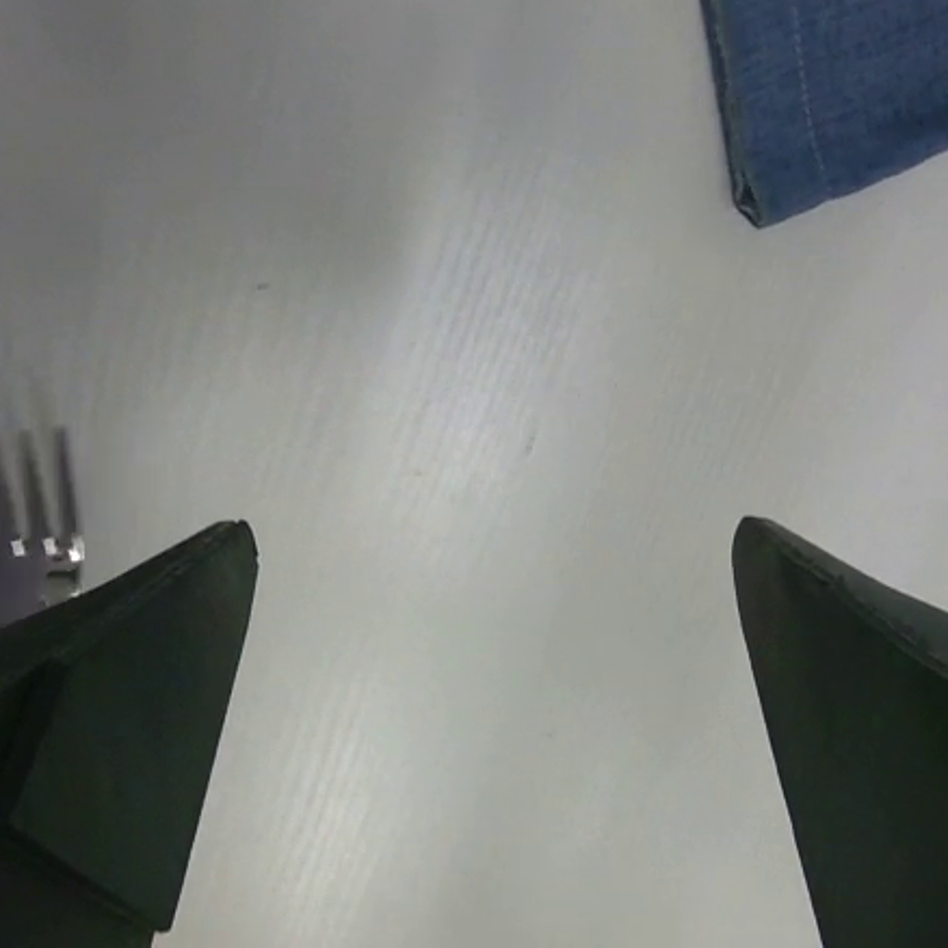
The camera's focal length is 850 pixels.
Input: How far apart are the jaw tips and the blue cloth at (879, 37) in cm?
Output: 17 cm
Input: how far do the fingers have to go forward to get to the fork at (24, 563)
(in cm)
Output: 2 cm
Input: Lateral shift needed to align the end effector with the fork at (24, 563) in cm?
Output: left 11 cm
